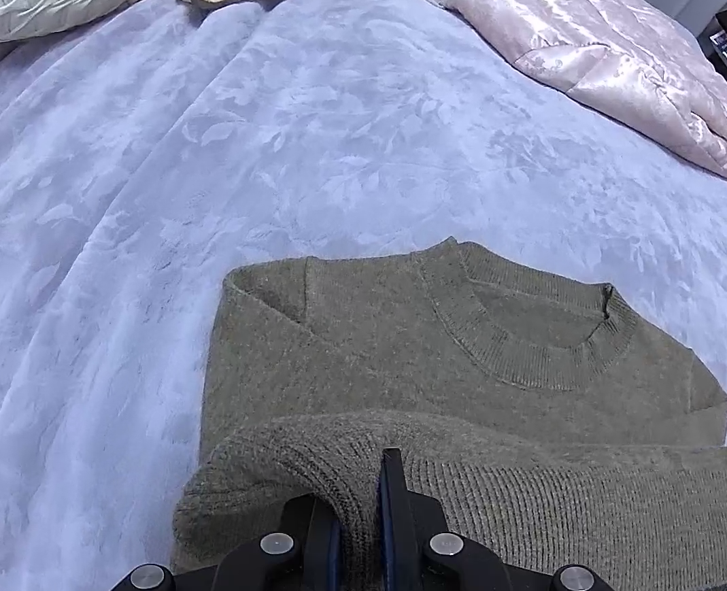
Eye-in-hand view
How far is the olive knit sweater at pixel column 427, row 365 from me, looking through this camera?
250 mm.
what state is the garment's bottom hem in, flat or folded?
folded up over the front
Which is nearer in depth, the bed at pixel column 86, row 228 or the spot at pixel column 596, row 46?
The bed.
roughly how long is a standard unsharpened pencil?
A standard unsharpened pencil is about 19 cm long.
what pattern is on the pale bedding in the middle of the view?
embossed leaf pattern
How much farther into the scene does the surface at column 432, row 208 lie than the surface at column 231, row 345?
66 mm.
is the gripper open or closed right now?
It's closed on a fold of the fabric.
